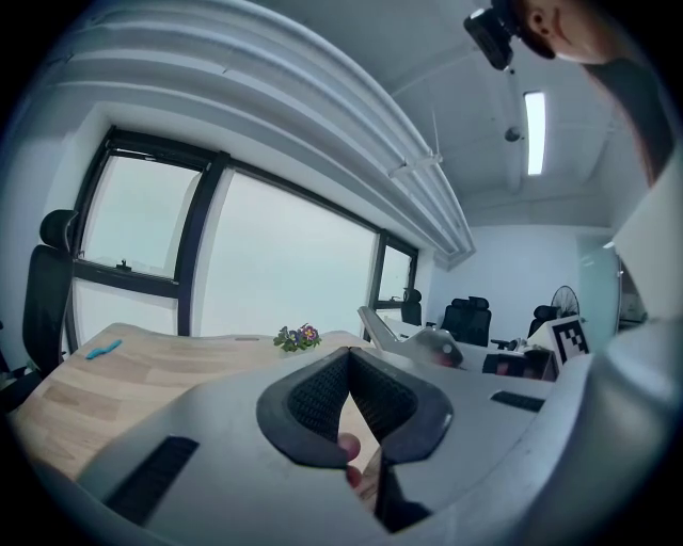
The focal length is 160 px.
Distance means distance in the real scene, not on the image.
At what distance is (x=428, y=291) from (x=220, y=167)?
261.6 centimetres

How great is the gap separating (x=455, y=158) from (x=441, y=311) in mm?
2677

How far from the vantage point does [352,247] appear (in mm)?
1645

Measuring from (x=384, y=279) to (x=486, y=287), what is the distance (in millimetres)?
1935

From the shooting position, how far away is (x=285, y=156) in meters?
0.822

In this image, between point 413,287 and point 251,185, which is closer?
point 251,185

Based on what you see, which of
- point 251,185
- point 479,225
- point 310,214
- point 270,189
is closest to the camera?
point 251,185

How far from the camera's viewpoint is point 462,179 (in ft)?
7.749

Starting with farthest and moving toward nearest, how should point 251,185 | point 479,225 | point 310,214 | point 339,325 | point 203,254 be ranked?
1. point 479,225
2. point 339,325
3. point 310,214
4. point 251,185
5. point 203,254

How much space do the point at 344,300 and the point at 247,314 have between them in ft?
2.945

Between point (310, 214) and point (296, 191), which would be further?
point (310, 214)

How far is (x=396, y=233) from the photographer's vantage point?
6.173 feet

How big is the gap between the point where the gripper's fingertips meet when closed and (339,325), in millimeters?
1561

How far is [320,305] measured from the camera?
1.430 m

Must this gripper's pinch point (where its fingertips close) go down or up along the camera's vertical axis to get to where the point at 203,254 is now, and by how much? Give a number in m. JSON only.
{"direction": "up", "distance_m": 0.160}

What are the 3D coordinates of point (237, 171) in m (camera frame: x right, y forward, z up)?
(-0.744, 0.911, 0.705)

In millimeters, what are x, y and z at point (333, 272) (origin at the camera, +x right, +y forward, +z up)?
(-89, 1506, -16)

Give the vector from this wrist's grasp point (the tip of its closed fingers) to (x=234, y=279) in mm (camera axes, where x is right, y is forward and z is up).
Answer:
(-756, 878, -10)

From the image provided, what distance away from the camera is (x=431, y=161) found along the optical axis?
878 mm

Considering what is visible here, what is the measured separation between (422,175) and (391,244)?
951mm

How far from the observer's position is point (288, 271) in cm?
123.3

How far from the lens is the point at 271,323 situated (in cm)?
115.8

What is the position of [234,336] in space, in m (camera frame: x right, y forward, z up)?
(-0.549, 0.692, -0.333)

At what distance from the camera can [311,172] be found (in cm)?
96.6

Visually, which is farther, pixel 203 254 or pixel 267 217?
pixel 267 217

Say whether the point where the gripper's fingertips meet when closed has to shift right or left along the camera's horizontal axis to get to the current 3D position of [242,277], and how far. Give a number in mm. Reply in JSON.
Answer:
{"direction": "left", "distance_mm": 709}

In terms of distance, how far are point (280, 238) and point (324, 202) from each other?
0.507m
